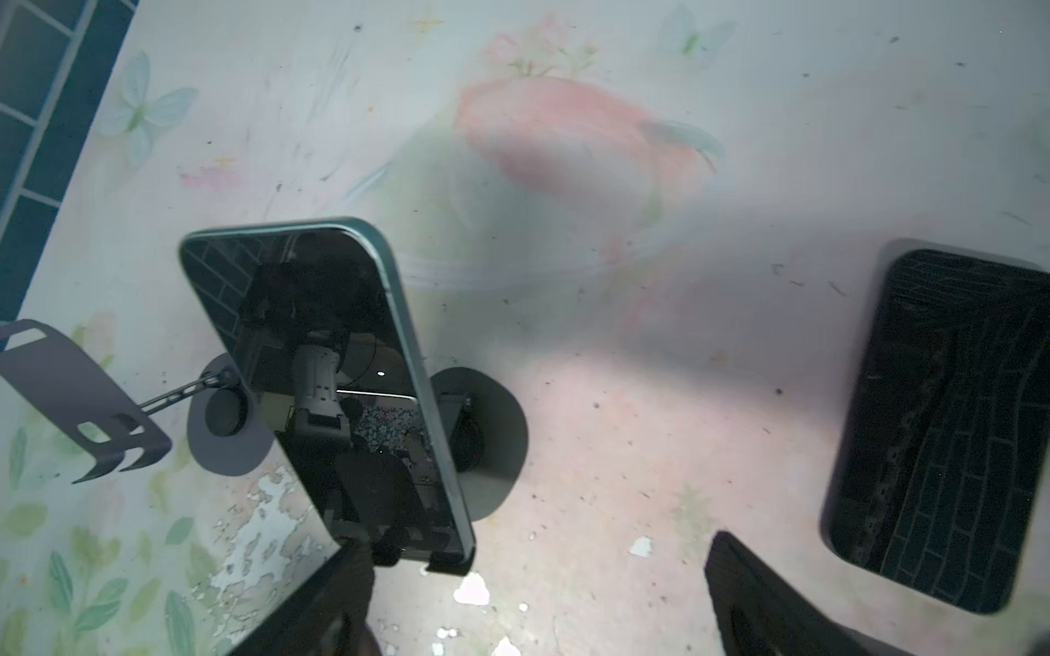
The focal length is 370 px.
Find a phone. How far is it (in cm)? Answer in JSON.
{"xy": [297, 288], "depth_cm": 11.2}
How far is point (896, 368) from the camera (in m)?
0.18
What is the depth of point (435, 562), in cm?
17.1
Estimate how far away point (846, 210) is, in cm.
20.3
